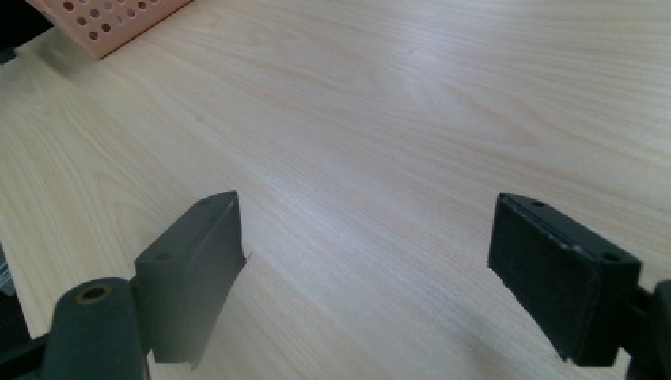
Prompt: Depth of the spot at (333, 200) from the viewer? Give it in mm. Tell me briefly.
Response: In this image, the depth of the spot at (333, 200) is roughly 186 mm.

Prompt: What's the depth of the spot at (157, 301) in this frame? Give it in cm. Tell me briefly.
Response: The depth of the spot at (157, 301) is 7 cm.

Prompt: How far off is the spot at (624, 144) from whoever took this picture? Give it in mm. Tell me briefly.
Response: Relative to the camera, the spot at (624, 144) sits at a depth of 163 mm.

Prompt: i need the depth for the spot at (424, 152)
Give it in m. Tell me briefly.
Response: The depth of the spot at (424, 152) is 0.19 m.

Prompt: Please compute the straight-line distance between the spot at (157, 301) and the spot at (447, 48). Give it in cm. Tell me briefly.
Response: The distance of the spot at (157, 301) from the spot at (447, 48) is about 24 cm.

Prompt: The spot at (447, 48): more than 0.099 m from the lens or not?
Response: yes

